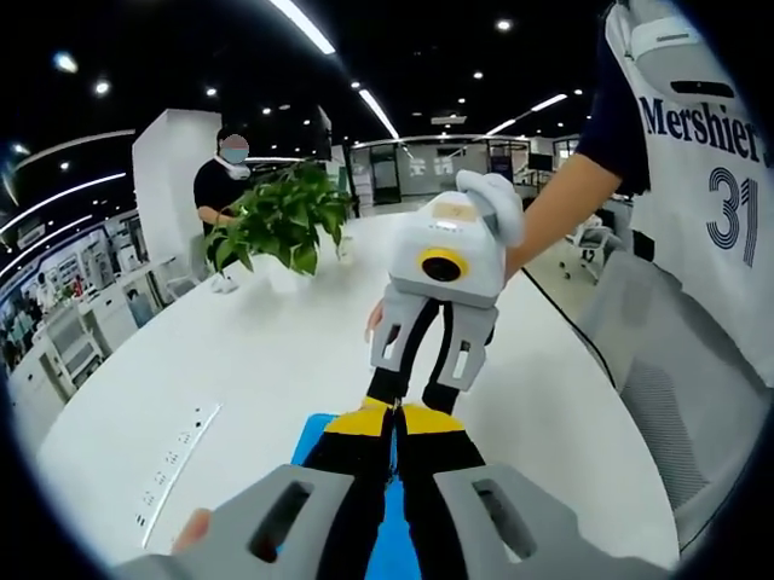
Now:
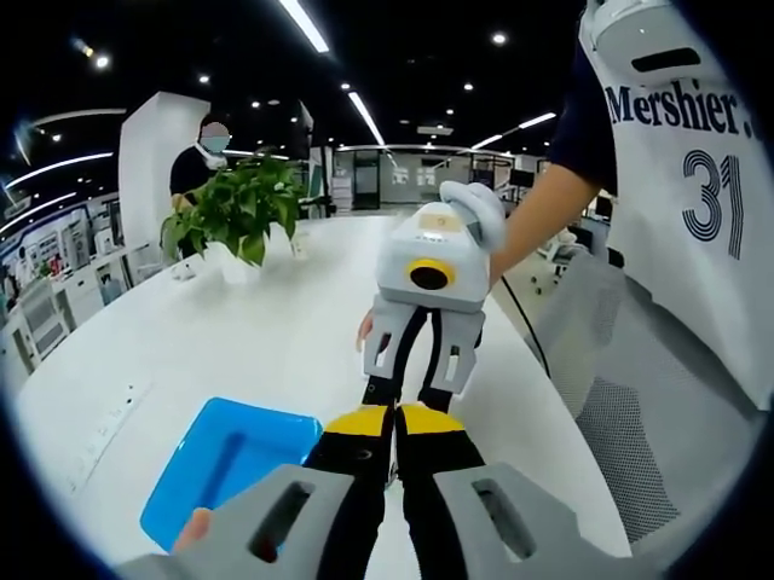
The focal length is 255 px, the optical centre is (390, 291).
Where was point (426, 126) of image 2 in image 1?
[439, 116]
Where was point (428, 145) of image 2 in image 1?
[443, 135]
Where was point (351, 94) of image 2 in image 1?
[362, 92]
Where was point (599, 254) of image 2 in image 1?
[623, 235]
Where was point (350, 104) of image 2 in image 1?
[361, 102]
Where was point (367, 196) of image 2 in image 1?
[387, 190]
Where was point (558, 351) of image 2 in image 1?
[602, 337]
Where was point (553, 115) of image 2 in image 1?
[565, 96]
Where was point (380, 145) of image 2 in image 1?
[395, 139]
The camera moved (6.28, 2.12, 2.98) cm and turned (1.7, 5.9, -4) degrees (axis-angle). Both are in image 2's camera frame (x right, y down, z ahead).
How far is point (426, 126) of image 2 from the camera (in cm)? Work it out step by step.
In image 1: (439, 116)
Lens distortion: too large to triangulate
Depth ≈ 455.1 cm
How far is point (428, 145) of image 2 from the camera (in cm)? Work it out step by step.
In image 1: (443, 135)
Lens distortion: too large to triangulate
Depth ≈ 481.1 cm
